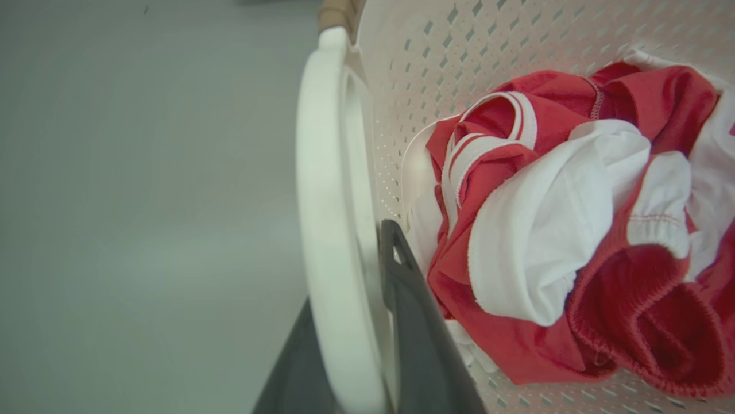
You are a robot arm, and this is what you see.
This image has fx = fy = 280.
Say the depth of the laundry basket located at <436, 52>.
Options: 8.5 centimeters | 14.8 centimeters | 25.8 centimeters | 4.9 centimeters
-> 14.8 centimeters
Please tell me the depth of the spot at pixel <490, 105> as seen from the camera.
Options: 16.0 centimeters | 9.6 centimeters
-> 16.0 centimeters
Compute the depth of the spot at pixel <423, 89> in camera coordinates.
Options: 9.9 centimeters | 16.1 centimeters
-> 16.1 centimeters
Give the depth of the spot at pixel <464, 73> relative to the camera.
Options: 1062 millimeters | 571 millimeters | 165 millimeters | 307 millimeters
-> 165 millimeters
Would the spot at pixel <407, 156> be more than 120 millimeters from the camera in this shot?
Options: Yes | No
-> Yes
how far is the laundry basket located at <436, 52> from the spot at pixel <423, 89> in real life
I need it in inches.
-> 0.8 inches
